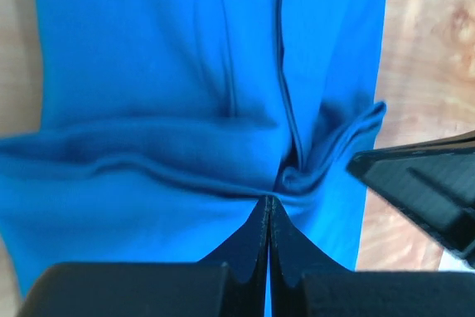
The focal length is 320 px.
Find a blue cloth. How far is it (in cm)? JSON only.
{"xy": [210, 86], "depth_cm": 15.0}
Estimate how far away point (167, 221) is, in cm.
15.1
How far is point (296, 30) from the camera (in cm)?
16.8
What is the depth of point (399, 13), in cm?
24.9
